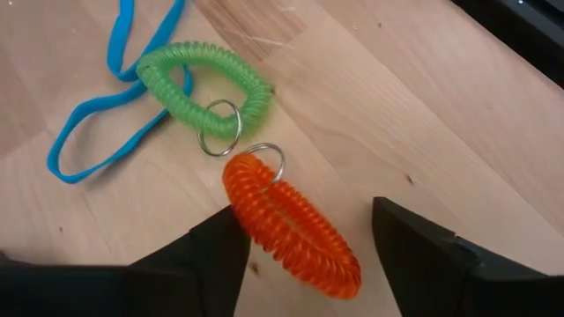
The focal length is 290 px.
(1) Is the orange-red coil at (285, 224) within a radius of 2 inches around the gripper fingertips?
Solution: yes
